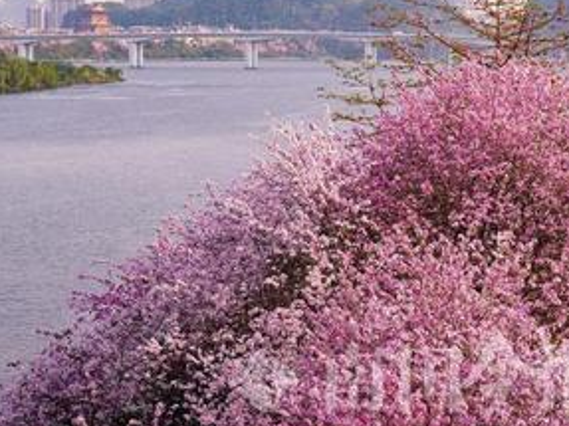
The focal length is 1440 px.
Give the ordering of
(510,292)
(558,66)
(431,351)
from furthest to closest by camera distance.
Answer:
(558,66) > (510,292) > (431,351)

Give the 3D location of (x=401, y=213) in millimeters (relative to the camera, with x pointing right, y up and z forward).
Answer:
(1873, -1, 23180)

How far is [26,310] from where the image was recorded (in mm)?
57584

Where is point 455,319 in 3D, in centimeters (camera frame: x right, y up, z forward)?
(217, -136, 1839)

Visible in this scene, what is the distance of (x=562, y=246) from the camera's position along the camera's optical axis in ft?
75.9

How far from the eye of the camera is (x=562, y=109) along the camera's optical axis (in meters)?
26.7

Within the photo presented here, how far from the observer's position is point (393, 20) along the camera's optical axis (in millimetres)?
35328

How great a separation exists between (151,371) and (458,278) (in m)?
4.97

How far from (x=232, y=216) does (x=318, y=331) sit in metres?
5.79

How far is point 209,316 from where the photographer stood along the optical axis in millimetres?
21467

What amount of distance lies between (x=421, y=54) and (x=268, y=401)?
2293cm

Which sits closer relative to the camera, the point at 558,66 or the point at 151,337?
the point at 151,337

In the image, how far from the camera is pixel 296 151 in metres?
24.6

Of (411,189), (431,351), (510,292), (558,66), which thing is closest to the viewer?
(431,351)

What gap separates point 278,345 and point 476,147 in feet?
20.3

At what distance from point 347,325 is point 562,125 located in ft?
27.2

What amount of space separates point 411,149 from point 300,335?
619 cm

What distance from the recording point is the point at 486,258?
21.7 meters

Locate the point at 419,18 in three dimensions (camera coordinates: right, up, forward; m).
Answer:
(3.12, 4.50, 33.60)

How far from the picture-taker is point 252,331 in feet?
69.1

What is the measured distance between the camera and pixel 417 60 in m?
32.2

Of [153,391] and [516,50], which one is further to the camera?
[516,50]

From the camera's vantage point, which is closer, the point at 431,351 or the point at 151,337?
the point at 431,351
